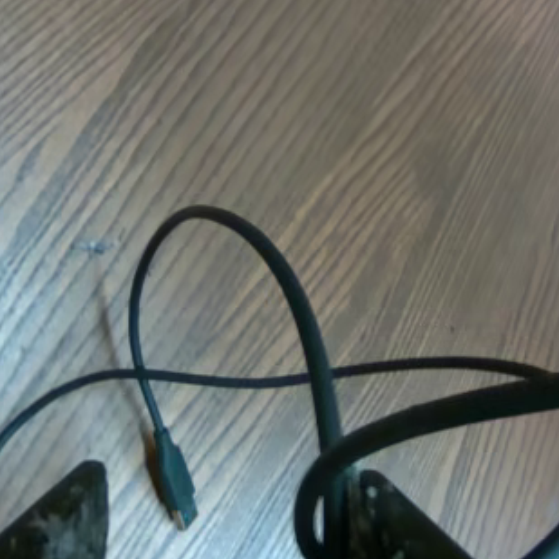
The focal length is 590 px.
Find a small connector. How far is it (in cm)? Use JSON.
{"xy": [172, 476], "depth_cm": 26.7}
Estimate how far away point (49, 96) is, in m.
0.27
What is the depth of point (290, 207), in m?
0.32
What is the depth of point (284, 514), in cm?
29.4
